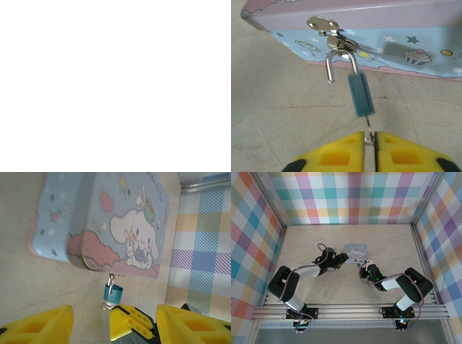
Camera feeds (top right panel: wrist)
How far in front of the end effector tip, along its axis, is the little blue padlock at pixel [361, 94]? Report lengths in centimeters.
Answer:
I'd say 1.5 cm.
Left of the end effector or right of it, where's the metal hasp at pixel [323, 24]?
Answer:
Confirmed: left.
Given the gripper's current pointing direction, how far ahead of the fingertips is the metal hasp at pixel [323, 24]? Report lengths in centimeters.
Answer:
Around 3.8 cm to go.
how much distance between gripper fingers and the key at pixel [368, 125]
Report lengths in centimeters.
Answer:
I estimate 3.4 cm.
